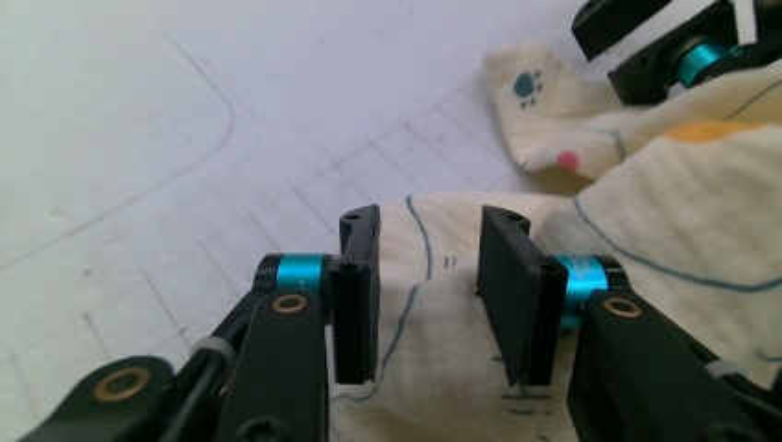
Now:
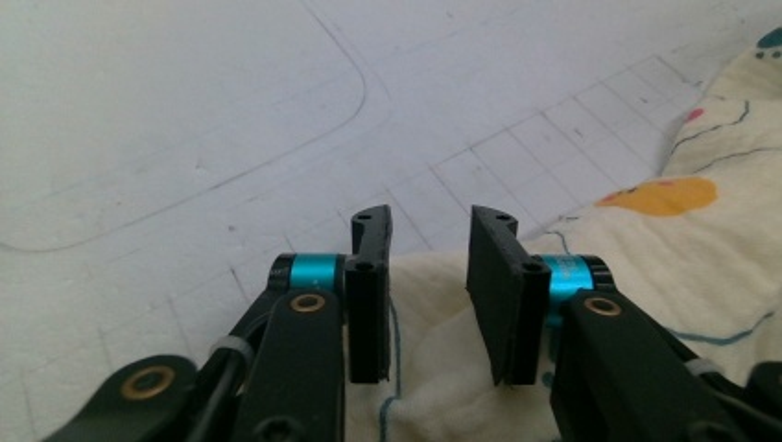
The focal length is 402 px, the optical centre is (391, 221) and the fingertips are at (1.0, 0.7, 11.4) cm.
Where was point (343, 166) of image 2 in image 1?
[208, 197]
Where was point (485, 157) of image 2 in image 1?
[350, 172]
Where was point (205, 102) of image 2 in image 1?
[64, 148]
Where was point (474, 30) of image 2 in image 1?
[343, 52]
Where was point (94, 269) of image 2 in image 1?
out of view
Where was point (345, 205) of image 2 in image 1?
[208, 235]
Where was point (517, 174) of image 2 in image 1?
[380, 185]
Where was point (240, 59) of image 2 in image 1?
[103, 102]
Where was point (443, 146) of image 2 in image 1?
[308, 166]
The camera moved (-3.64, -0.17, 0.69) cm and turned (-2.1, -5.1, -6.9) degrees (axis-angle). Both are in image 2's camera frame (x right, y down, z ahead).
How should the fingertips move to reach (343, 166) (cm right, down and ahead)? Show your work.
In image 1: (208, 197)
Lens distortion: small
Corrected for the turn = (208, 197) rotated by (2.1, 5.1, 6.9) degrees = (254, 164)
Shift in x = 254 - 343 = -89 px
Pixels from centre = 254 - 391 = -137 px
Depth = (focal length * move right - pixels from centre * move ahead) / shift = (402 * (-3.64) - (-137) * 0.69) / (-89) = (-1463.28 - (-94.53)) / (-89) = -1368.75 / (-89) = 15.4 cm
Right of the camera = (x - centre x) * depth / focal length = (343 - 391) * 15.4 / 402 = -1.8 cm
Down from the camera = (y - centre y) * depth / focal length = (166 - 221) * 15.4 / 402 = -2.1 cm
From the fingertips = (right, down, depth) - fingertips = (-1.8, -2.1, 15.4) - (1.0, 0.7, 11.4) = (-2.8, -2.8, 4.0) cm
Between the fingers? no
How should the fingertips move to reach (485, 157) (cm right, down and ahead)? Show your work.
In image 1: (350, 172)
Lens distortion: small
Corrected for the turn = (350, 172) rotated by (2.1, 5.1, 6.9) degrees = (393, 155)
Shift in x = 393 - 485 = -92 px
Pixels from centre = 393 - 391 = 2 px
Depth = (focal length * move right - pixels from centre * move ahead) / shift = (402 * (-3.64) - 2 * 0.69) / (-92) = (-1463.28 - 1.38) / (-92) = -1464.66 / (-92) = 15.9 cm
Right of the camera = (x - centre x) * depth / focal length = (485 - 391) * 15.9 / 402 = 3.7 cm
Down from the camera = (y - centre y) * depth / focal length = (157 - 221) * 15.9 / 402 = -2.5 cm
From the fingertips = (right, down, depth) - fingertips = (3.7, -2.5, 15.9) - (1.0, 0.7, 11.4) = (2.7, -3.2, 4.5) cm
Between the fingers? no
